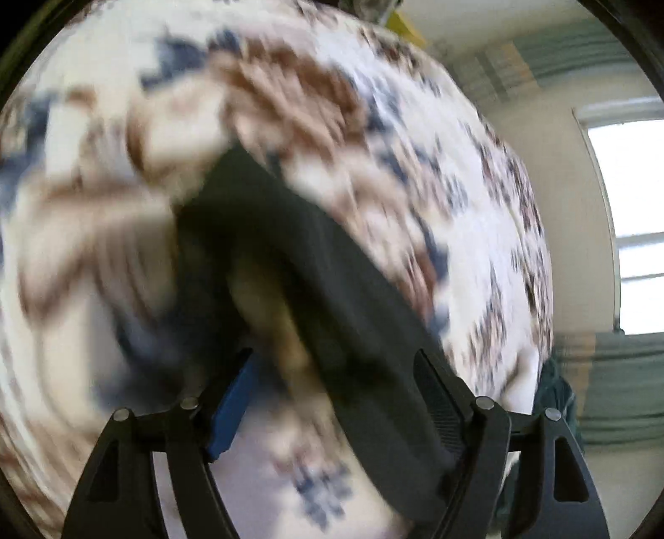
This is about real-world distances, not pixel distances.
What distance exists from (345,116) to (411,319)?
191 millimetres

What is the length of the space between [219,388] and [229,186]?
3.99 inches

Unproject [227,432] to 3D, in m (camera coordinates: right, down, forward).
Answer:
(-0.035, 0.053, 0.066)

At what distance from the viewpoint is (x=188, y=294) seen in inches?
4.55

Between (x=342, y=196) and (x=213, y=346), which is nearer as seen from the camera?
(x=213, y=346)

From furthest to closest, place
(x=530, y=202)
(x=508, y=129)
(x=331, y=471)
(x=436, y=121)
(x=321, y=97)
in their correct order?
(x=508, y=129) → (x=530, y=202) → (x=436, y=121) → (x=321, y=97) → (x=331, y=471)

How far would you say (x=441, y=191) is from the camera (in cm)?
29.4

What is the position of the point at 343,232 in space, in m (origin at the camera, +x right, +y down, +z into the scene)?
(0.008, -0.026, 0.178)

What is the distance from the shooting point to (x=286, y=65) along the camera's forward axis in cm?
17.0

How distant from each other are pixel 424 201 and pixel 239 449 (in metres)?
0.280

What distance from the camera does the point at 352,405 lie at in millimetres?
159

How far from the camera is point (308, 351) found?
0.497 feet

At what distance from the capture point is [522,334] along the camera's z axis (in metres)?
0.518

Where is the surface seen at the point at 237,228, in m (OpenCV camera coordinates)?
(-0.049, -0.022, 0.128)

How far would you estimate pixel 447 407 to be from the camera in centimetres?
7.2

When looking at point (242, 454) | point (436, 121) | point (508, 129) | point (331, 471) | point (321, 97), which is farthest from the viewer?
point (508, 129)

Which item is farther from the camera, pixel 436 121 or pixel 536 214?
pixel 536 214

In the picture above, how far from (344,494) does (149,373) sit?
0.175 meters

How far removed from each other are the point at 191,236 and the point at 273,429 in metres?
0.121

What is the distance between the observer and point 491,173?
0.472 metres

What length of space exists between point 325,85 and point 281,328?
213 millimetres

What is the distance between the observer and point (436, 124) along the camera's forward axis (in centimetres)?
32.9
